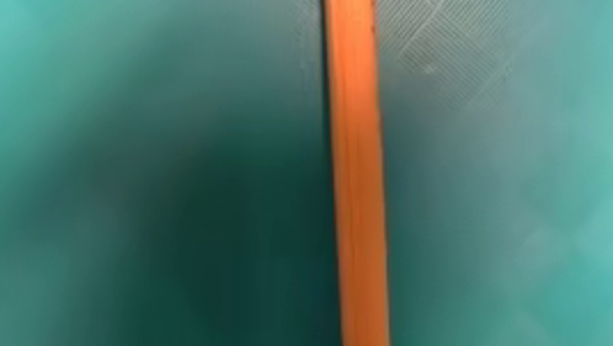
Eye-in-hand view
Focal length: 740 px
<question>What's the as-the-crow-flies distance from pixel (568, 225) to pixel (51, 280)? Answer in inches. Round it. Return JSON.</question>
<answer>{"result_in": 3}</answer>
<question>What's the as-the-crow-flies distance from pixel (472, 282) to pixel (321, 257)? Answer in inches. Round it. Return JSON.</question>
<answer>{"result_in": 1}</answer>
<question>Work out how far pixel (51, 280) is from the camera's viewpoint. Answer in inches. Round it. Return JSON.</question>
<answer>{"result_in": 4}</answer>
